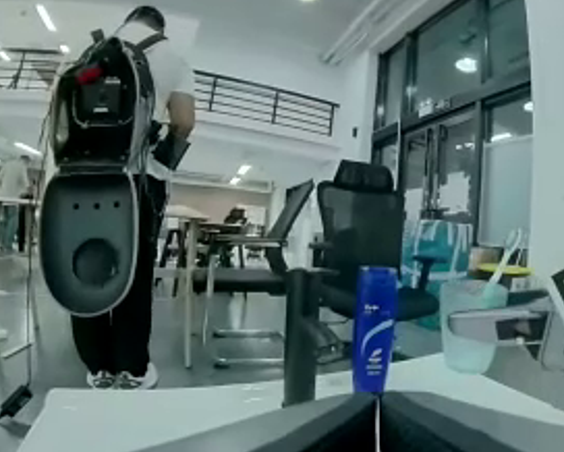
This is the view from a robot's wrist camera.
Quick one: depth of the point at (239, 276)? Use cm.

159.1

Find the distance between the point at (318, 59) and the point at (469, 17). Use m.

3.418

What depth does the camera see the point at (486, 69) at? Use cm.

315.8

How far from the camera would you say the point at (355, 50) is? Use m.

5.777

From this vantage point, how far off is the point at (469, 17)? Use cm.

346.3

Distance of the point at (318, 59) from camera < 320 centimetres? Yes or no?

no

